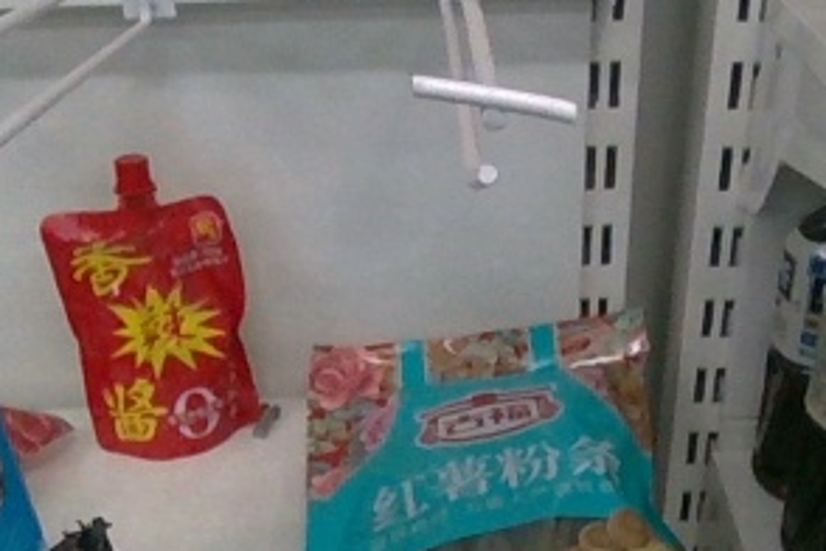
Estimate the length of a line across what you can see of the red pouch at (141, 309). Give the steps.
Actual size ≈ 9.4 cm
Opposite edges: (73, 328), (243, 282)
Size in the image = sqrt((243 - 73)^2 + (328 - 282)^2) = 176 px
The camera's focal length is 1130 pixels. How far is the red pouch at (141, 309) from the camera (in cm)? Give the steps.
Depth = focal length * actual size / size in the image = 1130 * 9.4 / 176 = 60.4 cm
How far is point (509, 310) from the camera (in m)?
0.684
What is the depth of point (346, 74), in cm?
60.2
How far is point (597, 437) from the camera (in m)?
0.569
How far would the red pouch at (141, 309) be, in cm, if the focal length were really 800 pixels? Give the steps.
Depth = focal length * actual size / size in the image = 800 * 9.4 / 176 = 42.7 cm
